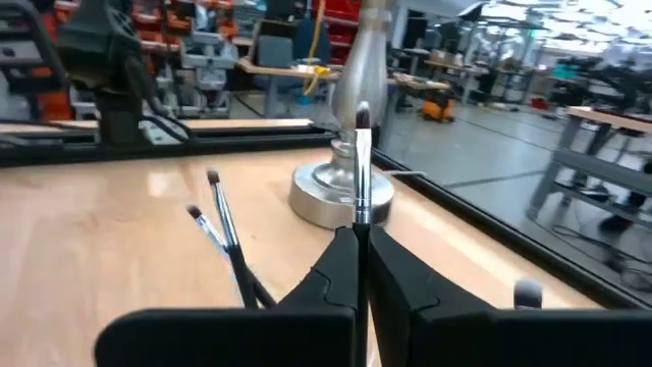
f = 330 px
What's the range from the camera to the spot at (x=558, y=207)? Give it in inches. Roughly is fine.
101 inches

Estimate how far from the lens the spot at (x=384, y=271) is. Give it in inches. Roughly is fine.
3 inches

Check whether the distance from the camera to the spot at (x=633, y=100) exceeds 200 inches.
nope

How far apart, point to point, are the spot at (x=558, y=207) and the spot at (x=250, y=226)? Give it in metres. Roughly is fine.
2.92 metres

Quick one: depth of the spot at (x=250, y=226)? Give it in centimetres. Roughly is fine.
35 centimetres

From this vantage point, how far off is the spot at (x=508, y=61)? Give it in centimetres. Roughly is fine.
480 centimetres

